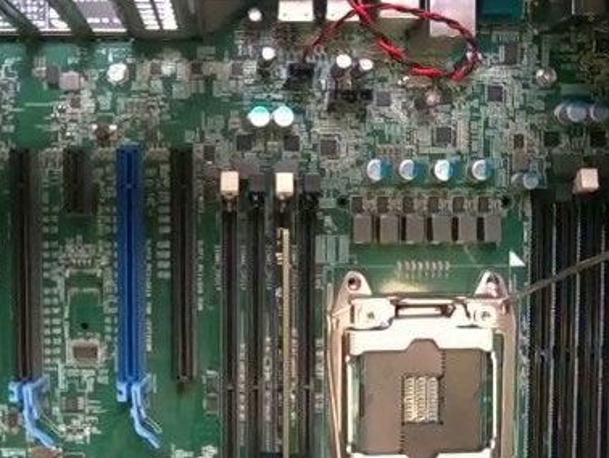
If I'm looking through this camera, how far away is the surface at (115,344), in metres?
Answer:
I'd estimate 0.247 m.
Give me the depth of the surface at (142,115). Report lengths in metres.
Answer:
I'd say 0.246 m.
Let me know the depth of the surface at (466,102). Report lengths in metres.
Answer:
Roughly 0.262 m from the viewpoint.
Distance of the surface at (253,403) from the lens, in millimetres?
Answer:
Roughly 250 mm from the viewpoint.
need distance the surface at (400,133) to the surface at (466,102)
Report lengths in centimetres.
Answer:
About 2.9 cm, straight-line.
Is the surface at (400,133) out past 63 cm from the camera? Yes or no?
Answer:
No
